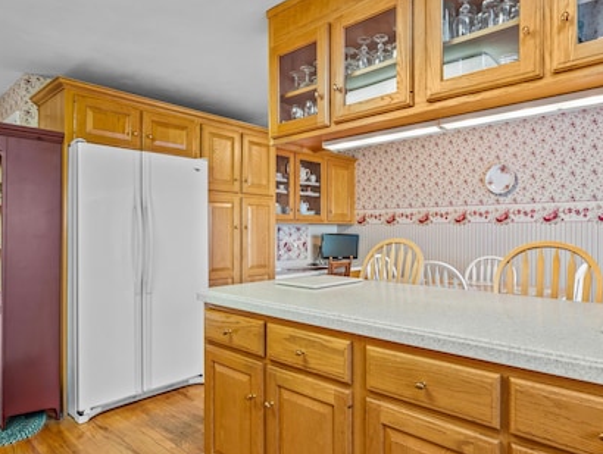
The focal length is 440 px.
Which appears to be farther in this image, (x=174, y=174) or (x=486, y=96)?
(x=174, y=174)

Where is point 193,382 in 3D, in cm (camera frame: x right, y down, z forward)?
(-82, 120, 344)

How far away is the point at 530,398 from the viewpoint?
38.8 inches

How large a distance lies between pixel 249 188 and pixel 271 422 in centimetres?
256

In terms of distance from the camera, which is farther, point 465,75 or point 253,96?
point 253,96

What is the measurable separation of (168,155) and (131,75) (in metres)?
0.61

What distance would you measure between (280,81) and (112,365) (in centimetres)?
213

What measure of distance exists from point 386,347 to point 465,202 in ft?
10.4

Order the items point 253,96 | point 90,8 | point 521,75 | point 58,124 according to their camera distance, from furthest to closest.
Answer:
1. point 253,96
2. point 58,124
3. point 90,8
4. point 521,75

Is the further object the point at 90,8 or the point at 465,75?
the point at 90,8

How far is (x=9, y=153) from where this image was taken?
2844 millimetres

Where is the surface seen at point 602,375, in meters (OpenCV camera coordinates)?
(0.65, 0.32, 0.87)

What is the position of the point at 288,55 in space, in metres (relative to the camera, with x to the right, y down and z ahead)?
(-0.06, -0.89, 2.28)

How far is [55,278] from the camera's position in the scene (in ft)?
9.89

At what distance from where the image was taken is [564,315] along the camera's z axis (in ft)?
4.50

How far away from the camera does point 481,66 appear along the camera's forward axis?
1537mm

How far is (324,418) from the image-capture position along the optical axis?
1.47 metres

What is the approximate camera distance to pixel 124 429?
8.95ft

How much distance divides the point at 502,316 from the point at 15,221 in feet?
9.31

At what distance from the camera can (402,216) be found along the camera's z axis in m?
4.68

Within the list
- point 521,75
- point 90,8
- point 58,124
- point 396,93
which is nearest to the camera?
point 521,75

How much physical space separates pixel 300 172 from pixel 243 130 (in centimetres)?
94

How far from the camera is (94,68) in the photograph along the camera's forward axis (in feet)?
10.5
